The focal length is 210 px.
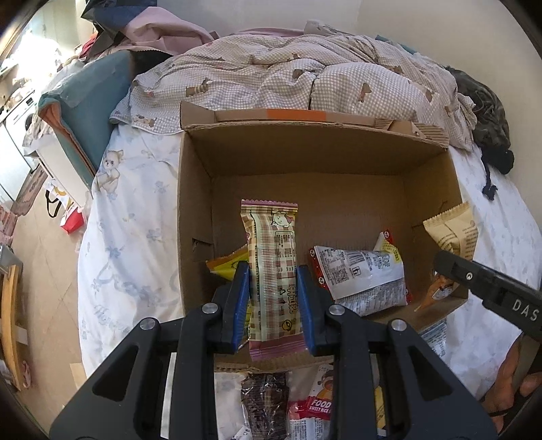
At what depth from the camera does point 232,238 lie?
0.747 ft

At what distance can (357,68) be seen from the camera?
337mm

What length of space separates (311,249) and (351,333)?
0.164m

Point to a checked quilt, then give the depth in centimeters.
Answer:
(288, 74), 39.3 centimeters

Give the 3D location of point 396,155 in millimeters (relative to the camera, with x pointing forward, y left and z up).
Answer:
(199, -141, 70)

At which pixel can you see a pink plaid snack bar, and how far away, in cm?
[271, 250], 11.6 cm

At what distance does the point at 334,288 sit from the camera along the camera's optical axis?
0.661ft

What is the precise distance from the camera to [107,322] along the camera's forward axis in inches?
7.06

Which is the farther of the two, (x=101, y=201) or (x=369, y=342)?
(x=101, y=201)

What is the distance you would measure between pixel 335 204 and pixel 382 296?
0.122 meters

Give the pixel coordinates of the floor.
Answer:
[41,237]

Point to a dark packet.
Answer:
(264, 403)

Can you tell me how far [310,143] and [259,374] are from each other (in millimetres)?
233

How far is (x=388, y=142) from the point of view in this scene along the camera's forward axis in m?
0.173

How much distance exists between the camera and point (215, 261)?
0.169 metres

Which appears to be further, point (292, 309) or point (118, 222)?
point (118, 222)

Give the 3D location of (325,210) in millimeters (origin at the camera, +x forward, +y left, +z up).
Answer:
(243, -63, 8)

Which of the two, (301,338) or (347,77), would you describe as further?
(347,77)

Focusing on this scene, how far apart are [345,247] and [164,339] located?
216 millimetres

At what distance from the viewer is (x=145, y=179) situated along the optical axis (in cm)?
31.7

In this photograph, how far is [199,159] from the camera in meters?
0.178

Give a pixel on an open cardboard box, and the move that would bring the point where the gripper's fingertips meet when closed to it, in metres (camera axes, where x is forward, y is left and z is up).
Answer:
[305, 162], offset (0.090, -0.036, 0.094)
